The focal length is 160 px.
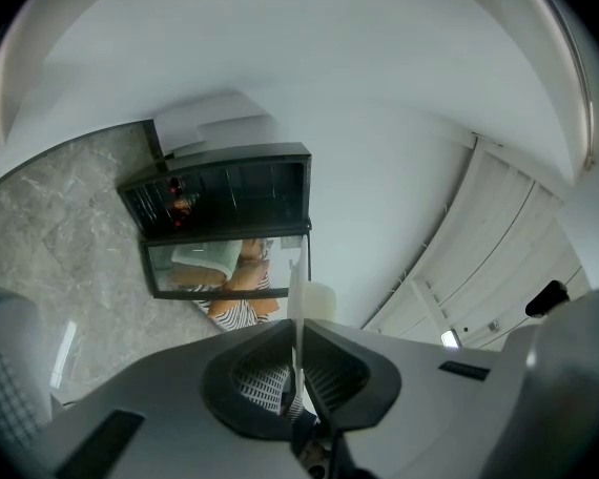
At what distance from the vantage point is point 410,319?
2.342 m

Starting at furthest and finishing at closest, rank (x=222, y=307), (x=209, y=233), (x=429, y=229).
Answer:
(x=429, y=229) > (x=222, y=307) > (x=209, y=233)

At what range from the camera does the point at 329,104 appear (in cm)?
81.7

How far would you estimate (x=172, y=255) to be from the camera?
2.689ft

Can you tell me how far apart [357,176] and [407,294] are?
97.83 inches

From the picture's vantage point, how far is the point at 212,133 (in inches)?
32.60

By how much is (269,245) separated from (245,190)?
0.612 metres

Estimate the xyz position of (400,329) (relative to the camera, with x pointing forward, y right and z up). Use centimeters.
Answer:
(256.3, 200.9, -176.9)

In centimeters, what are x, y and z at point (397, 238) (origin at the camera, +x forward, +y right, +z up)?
(175.9, 120.0, 1.0)

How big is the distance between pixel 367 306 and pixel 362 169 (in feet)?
9.271

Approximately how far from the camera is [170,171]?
1.847 ft

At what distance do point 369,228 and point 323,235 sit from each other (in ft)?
1.650

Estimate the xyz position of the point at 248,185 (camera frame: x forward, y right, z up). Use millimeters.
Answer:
(952, -322, 345)

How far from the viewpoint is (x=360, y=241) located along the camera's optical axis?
66.55 inches

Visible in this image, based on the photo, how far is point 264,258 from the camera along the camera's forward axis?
4.525 ft

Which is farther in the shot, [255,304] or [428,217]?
[255,304]

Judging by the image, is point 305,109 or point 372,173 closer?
point 305,109

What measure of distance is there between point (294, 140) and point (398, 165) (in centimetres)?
88.6

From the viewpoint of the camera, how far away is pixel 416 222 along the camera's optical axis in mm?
1612

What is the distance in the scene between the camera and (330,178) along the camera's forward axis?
46.06 inches

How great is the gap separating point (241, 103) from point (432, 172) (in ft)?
5.558

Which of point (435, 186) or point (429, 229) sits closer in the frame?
point (435, 186)

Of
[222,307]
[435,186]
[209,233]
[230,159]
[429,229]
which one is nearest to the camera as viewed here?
[230,159]
